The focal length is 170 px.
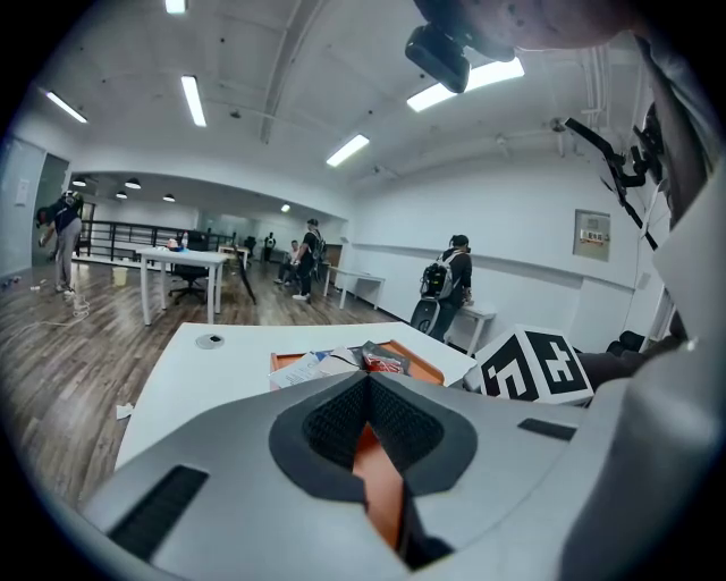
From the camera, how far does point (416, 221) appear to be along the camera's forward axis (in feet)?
10.19

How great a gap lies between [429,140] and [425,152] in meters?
0.23

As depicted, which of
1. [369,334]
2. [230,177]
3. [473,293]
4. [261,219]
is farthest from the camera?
[261,219]

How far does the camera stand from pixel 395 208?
3559 millimetres

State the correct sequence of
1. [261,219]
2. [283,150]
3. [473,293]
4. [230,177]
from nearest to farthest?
[473,293], [230,177], [283,150], [261,219]

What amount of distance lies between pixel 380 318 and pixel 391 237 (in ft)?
5.70

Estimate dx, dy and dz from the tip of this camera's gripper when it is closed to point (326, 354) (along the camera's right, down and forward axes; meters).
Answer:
(-0.066, 0.044, 0.127)

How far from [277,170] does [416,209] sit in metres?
3.35

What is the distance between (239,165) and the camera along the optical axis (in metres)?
2.83

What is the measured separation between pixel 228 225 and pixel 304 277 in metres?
3.69

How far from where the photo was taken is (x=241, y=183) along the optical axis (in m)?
3.00

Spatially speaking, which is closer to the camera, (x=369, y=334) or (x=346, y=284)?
(x=369, y=334)

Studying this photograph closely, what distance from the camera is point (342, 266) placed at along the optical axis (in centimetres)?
505.0

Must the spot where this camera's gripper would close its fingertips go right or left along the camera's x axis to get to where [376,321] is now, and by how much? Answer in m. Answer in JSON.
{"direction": "right", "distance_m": 0.171}

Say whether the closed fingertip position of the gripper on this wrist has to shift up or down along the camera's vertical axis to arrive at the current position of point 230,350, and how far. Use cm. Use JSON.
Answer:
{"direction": "down", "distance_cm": 7.8}

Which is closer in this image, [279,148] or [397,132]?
[397,132]

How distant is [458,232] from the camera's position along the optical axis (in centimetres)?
245.1

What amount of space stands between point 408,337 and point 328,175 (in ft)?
15.85

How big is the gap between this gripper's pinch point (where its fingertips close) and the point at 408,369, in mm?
195

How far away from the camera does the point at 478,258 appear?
2.26m

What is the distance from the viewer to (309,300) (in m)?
3.44

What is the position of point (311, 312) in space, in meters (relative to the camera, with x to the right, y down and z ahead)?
(-0.913, 0.415, 2.766)

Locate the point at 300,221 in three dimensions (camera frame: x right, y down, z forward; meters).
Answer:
(-2.259, -2.254, 5.437)

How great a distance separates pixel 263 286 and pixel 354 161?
3.55m

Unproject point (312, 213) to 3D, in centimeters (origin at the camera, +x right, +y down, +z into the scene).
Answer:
(-185.5, -255.5, 551.9)

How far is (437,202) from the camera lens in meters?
2.74

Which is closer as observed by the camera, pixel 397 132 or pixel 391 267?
pixel 397 132
